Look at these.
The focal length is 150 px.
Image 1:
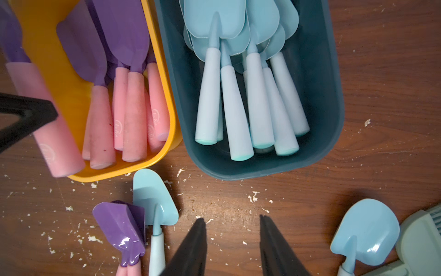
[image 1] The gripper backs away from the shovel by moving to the right.
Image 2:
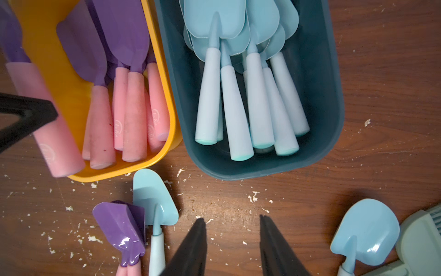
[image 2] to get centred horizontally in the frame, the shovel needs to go right.
